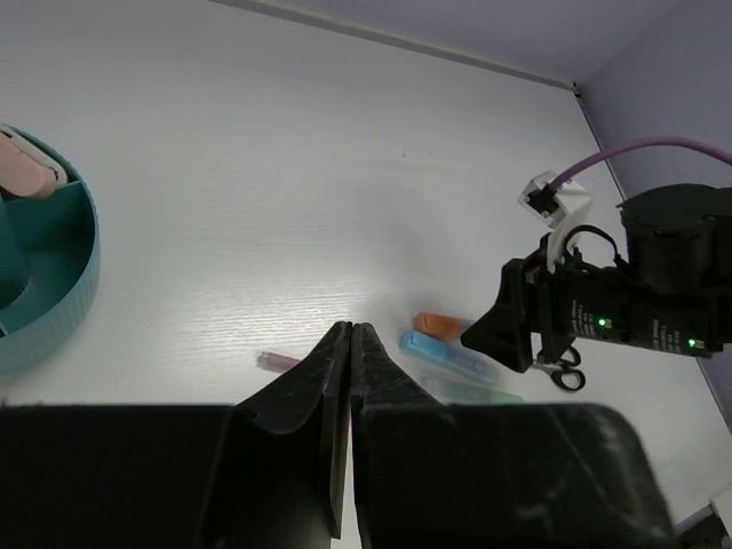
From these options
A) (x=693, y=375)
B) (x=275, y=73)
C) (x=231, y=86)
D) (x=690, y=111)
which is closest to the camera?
(x=231, y=86)

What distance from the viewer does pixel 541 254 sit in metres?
0.361

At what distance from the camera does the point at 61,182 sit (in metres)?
0.265

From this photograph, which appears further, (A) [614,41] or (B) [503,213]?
(A) [614,41]

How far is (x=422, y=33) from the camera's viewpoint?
673 millimetres

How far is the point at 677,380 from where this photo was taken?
0.644 metres

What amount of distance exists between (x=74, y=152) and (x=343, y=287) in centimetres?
25.8

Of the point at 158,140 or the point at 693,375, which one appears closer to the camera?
the point at 158,140

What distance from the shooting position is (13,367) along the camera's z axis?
274 mm

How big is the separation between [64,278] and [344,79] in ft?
1.316

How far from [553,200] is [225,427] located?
36.1 centimetres

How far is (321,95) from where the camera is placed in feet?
1.742

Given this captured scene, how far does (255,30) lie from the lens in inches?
20.57

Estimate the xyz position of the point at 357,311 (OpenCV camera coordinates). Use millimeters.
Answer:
(-12, 30, 438)

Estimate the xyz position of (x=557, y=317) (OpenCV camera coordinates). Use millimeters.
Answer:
(154, 30, 364)

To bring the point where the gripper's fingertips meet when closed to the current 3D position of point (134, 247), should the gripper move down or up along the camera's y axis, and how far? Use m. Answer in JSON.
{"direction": "up", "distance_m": 0.044}

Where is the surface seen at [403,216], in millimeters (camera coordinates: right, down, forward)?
(39, -74, 514)

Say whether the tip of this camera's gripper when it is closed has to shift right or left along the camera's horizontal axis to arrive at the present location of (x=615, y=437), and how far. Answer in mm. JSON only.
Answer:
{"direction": "right", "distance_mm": 24}

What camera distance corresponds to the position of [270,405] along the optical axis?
78 millimetres

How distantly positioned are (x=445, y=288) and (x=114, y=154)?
1.143ft

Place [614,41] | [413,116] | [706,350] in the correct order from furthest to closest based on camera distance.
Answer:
[614,41]
[413,116]
[706,350]

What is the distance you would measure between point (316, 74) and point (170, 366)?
0.383m

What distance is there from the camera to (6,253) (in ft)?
0.821

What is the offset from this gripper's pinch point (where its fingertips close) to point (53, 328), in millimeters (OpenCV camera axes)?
(-182, 12, 114)

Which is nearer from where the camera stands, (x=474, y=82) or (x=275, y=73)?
(x=275, y=73)

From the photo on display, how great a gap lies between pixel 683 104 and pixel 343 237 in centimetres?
67.5

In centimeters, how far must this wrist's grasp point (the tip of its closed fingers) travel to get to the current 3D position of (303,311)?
26.7
